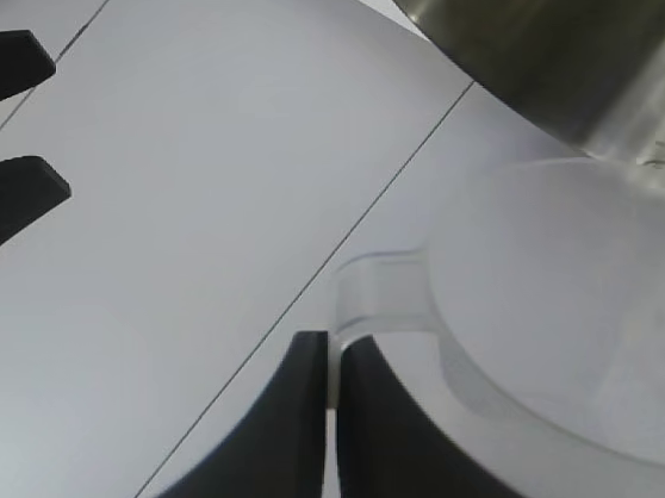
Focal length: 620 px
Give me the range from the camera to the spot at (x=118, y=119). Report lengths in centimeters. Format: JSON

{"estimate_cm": 74.8}

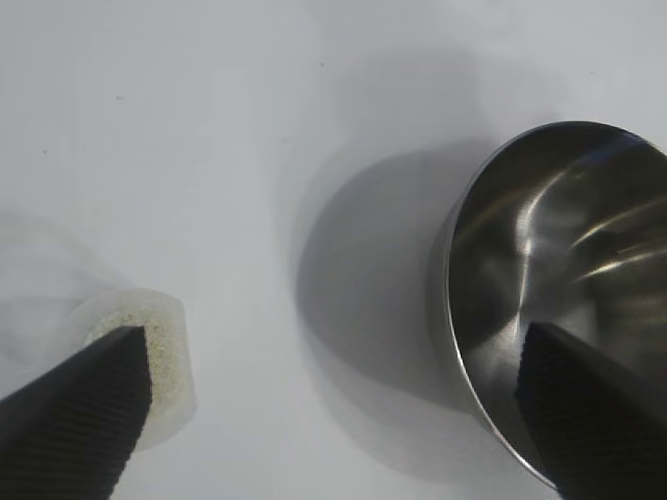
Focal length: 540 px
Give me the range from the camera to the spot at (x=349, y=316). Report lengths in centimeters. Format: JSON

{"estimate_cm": 35.2}

